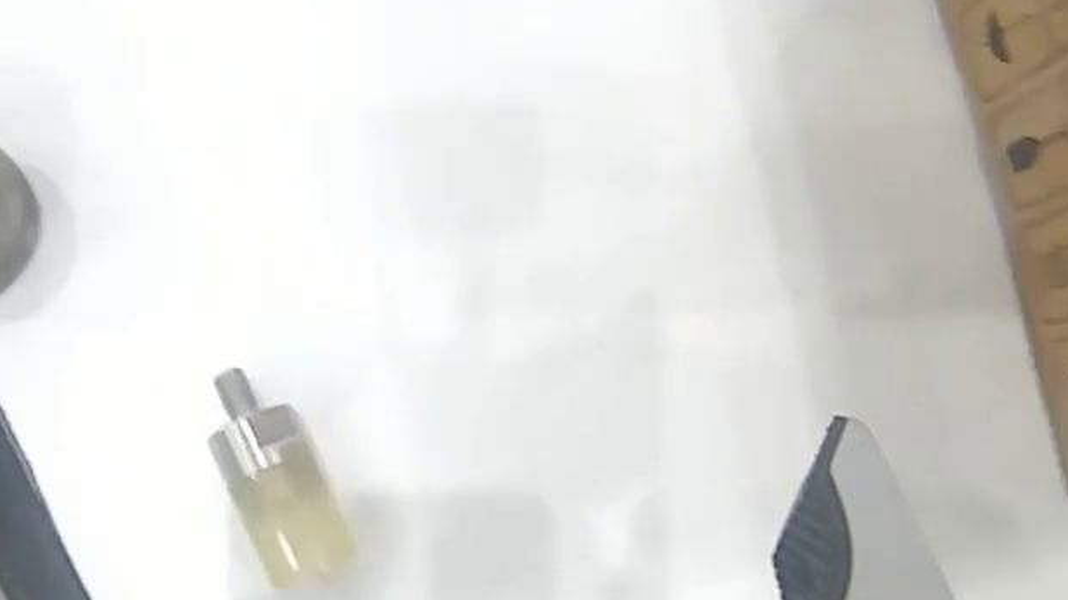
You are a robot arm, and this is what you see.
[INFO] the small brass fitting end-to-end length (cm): 6
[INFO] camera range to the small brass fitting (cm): 22
